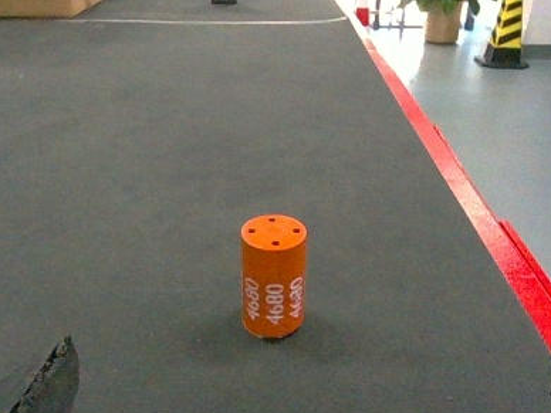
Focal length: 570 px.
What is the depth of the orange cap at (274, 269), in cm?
40.9
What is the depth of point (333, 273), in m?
0.478
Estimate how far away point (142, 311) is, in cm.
43.3
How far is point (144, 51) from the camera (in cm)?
117.7
